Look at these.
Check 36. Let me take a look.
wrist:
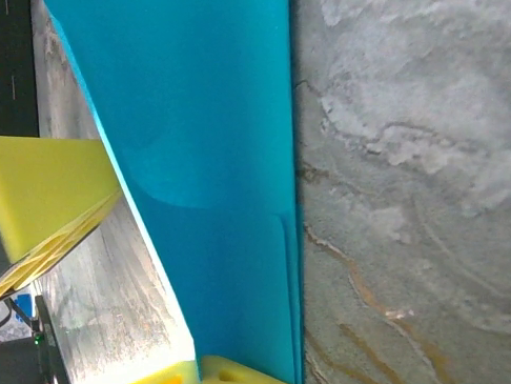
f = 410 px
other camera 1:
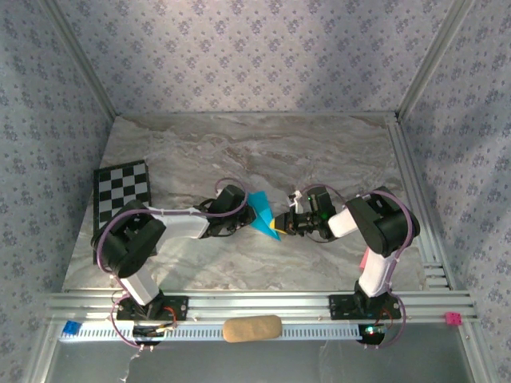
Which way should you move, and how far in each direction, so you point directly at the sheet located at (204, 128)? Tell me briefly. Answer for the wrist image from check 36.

Correction is 0.1 centimeters to the right and 5.5 centimeters up.

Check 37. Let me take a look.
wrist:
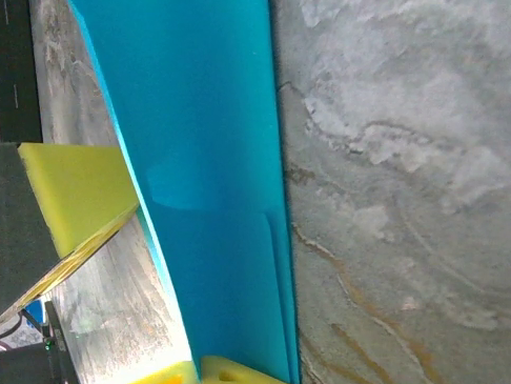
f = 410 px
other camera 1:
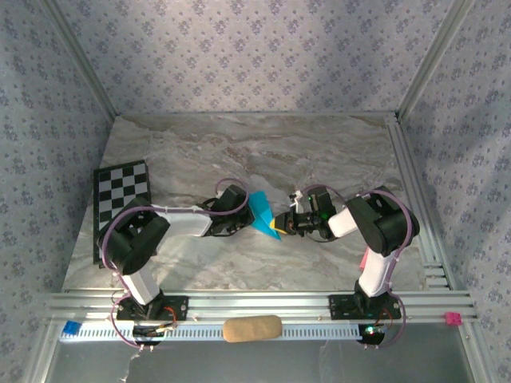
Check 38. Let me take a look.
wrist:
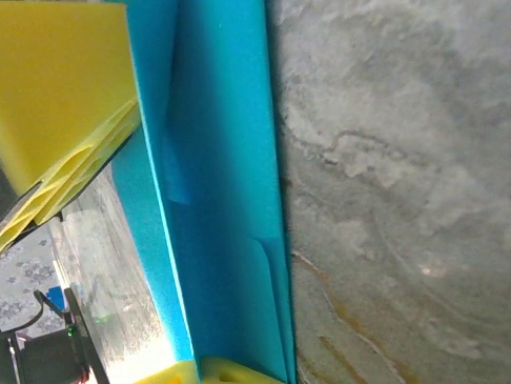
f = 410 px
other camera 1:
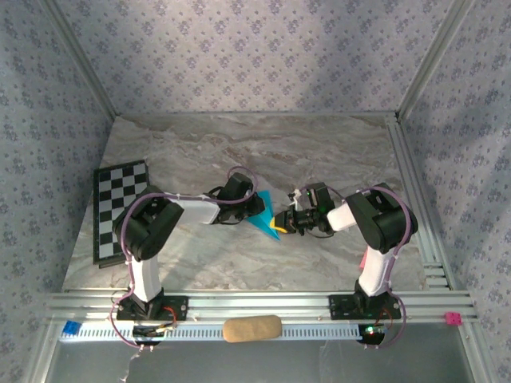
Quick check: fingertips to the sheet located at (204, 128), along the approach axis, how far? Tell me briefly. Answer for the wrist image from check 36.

Around 0.9 centimeters forward.

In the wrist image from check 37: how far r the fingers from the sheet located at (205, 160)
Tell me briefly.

Looks like 5.0 centimeters.

